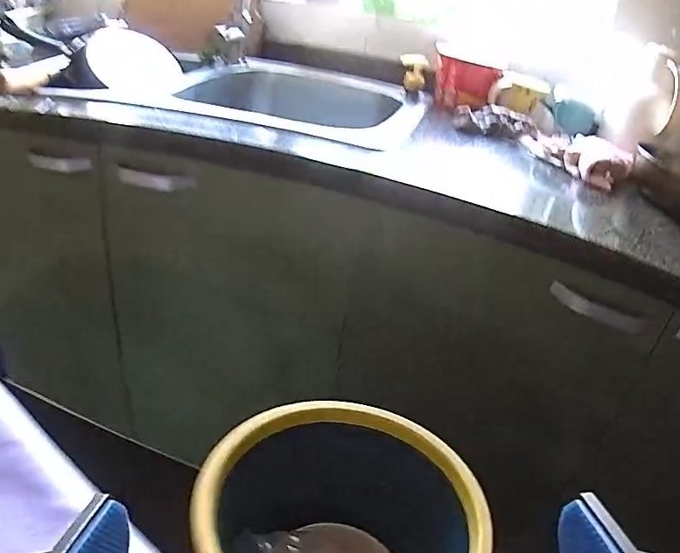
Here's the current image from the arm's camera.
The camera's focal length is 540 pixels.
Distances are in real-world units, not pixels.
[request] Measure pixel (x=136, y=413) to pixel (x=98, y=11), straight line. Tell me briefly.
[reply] Just about 100.8 cm.
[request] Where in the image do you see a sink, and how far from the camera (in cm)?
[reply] (x=296, y=96), 102.2 cm
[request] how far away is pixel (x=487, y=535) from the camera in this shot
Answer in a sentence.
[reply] It's 37.8 cm away.
